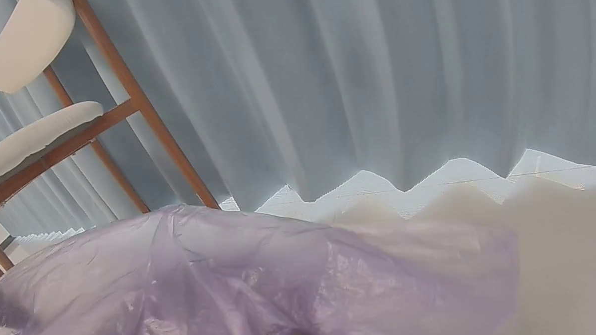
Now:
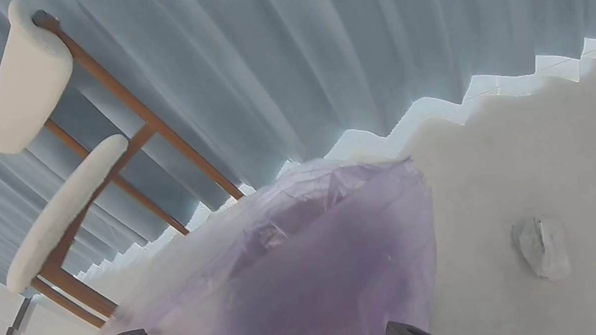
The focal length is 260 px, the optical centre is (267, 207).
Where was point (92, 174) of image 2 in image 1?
[35, 137]
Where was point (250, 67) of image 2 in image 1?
[260, 63]
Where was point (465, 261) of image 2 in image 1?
out of view
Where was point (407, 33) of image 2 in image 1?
[463, 74]
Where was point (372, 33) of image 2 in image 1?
[420, 61]
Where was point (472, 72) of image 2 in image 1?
[528, 144]
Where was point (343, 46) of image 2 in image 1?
[379, 65]
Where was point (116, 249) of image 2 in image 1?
[90, 222]
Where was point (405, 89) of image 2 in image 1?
[443, 141]
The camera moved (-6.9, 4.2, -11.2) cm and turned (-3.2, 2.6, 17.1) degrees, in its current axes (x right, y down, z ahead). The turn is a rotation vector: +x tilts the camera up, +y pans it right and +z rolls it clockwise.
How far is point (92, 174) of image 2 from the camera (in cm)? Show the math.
In image 1: (35, 137)
Lens distortion: too large to triangulate
Depth by eye ~ 37.8 cm
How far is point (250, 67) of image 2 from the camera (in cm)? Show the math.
In image 1: (260, 63)
Lens distortion: too large to triangulate
Depth by eye ~ 50.8 cm
